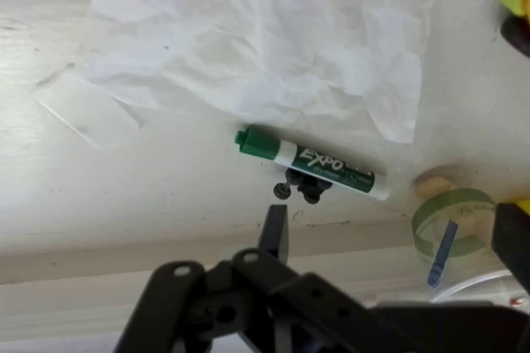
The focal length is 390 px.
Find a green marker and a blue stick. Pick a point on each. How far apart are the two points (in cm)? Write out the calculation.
Green marker: at (291, 155), depth ≈ 25.9 cm
Blue stick: at (452, 227), depth ≈ 25.1 cm
Gap in the image plane ≈ 11.6 cm
Depth gap = 25.9 - 25.1 = 0.8 cm
Total distance = sqrt(gap in the image plane^2 + depth gap^2) = sqrt(11.6^2 + 0.8^2) = 11.6 cm
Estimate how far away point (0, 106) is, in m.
0.236
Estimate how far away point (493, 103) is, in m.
0.260
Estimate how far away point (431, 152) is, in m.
0.287
